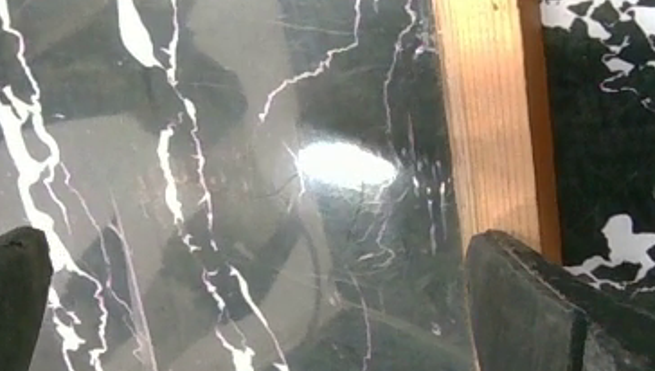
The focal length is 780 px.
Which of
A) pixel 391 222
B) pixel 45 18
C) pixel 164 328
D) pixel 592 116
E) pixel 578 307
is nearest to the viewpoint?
pixel 578 307

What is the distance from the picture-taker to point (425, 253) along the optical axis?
0.184 m

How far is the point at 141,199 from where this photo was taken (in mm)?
214

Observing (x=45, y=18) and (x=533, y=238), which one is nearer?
(x=533, y=238)

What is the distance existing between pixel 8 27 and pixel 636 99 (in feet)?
0.532

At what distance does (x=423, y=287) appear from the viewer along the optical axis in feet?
0.615

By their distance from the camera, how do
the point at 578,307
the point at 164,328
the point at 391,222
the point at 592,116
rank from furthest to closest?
1. the point at 164,328
2. the point at 391,222
3. the point at 592,116
4. the point at 578,307

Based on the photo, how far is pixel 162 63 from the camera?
19.5 cm

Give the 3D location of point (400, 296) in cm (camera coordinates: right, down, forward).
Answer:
(1.7, 2.7, 19.1)

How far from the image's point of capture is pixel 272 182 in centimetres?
19.4

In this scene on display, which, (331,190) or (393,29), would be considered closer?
(393,29)

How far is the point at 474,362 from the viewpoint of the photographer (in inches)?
7.45

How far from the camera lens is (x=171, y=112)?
199 millimetres

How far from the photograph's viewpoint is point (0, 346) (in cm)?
12.3

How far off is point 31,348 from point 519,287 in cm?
8.6

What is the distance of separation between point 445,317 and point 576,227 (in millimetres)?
39

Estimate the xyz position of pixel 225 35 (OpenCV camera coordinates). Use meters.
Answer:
(-0.024, -0.036, 0.184)

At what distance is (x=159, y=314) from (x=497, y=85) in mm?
127

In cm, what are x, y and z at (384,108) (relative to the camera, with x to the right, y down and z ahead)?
(1.2, -1.7, 17.5)

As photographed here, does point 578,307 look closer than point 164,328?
Yes

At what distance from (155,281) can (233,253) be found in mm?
30

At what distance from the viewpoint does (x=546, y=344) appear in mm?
106

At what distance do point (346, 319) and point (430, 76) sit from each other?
68 mm
